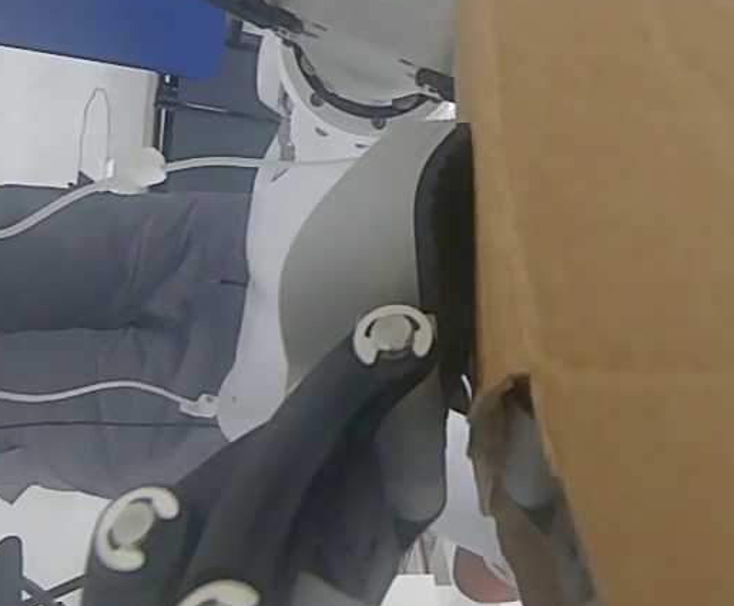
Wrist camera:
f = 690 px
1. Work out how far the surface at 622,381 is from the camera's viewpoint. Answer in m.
0.064 m
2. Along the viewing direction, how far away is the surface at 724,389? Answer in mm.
63 mm
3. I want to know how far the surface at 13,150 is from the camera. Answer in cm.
250.4 cm
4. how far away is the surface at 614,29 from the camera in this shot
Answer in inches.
3.3 in
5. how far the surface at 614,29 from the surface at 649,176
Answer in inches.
1.0 in
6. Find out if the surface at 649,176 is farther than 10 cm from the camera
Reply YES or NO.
NO
